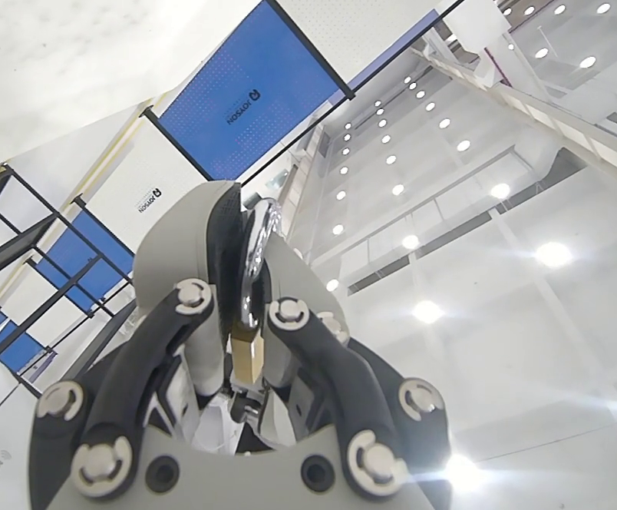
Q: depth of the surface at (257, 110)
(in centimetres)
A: approximately 317.3 centimetres
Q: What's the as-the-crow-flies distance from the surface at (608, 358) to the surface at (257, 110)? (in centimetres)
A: approximately 825.2 centimetres
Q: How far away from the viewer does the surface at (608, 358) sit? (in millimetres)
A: approximately 7671 millimetres
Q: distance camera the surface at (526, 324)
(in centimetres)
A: approximately 863.9 centimetres
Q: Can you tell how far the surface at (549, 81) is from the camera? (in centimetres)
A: approximately 1028.0 centimetres
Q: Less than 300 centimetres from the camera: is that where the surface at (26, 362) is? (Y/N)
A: N
